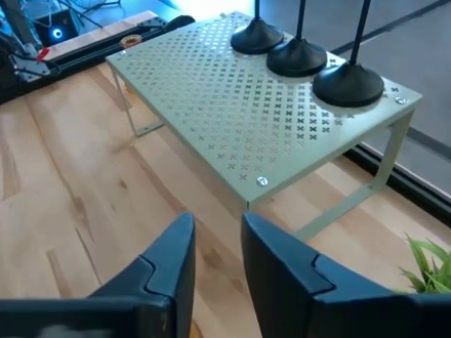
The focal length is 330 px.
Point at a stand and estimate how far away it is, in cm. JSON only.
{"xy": [277, 106], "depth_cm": 33.6}
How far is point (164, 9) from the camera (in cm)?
306.9
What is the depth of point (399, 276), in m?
0.341
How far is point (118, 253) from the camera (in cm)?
40.4
